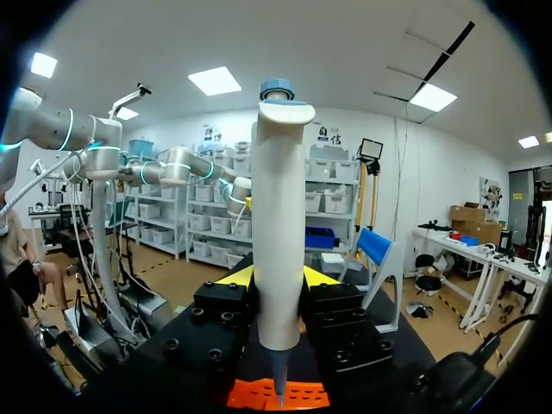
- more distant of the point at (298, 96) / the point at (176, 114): The point at (176, 114).
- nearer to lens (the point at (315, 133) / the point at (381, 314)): The point at (381, 314).
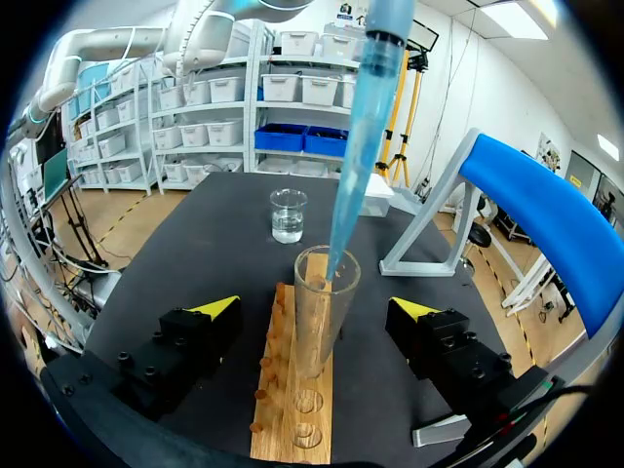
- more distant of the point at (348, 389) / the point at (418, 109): The point at (418, 109).
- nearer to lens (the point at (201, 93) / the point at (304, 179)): The point at (304, 179).
